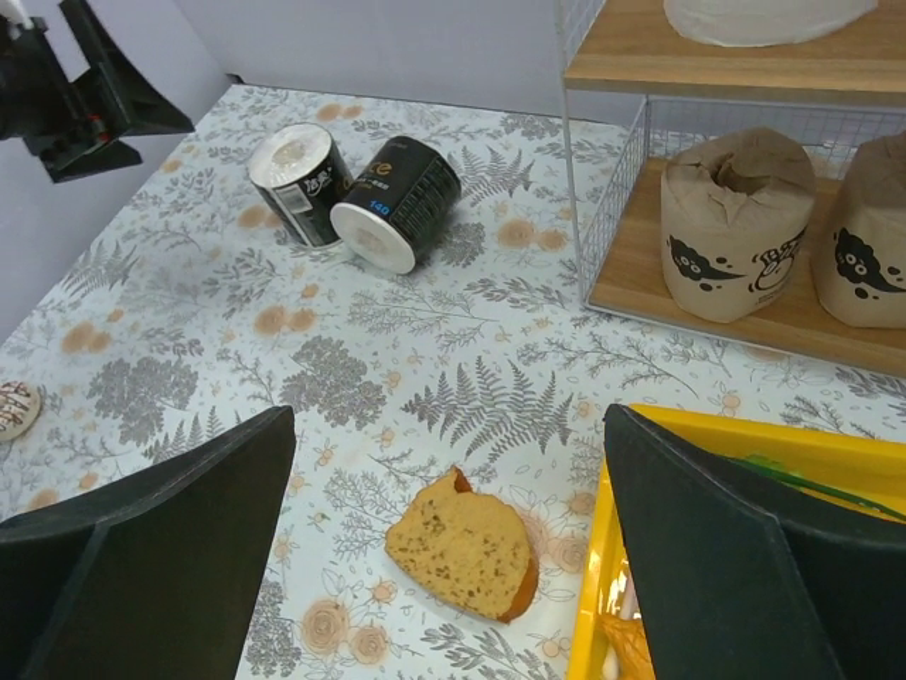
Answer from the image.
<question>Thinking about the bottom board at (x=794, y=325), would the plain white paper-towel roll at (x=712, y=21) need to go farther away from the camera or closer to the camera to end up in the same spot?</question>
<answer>farther</answer>
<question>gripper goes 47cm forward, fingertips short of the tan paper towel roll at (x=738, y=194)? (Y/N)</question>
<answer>N</answer>
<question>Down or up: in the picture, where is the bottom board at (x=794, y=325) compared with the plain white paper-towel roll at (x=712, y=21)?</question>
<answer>down</answer>
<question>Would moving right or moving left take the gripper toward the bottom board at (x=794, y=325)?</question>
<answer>right</answer>
